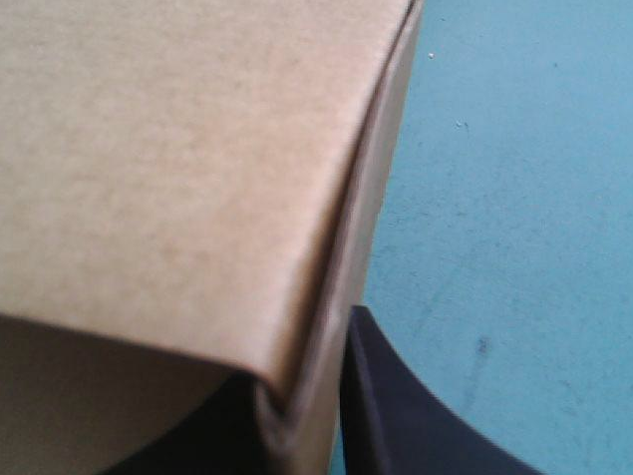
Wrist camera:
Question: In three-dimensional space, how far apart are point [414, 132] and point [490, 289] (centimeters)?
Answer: Around 11 centimeters

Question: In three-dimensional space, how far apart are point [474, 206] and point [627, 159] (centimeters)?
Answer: Around 10 centimeters

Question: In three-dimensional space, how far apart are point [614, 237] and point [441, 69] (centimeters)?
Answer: Around 15 centimeters

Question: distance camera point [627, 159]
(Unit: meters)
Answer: Around 0.29 meters

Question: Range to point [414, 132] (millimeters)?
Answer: Around 299 millimeters

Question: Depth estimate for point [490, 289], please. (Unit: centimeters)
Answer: Around 25 centimeters

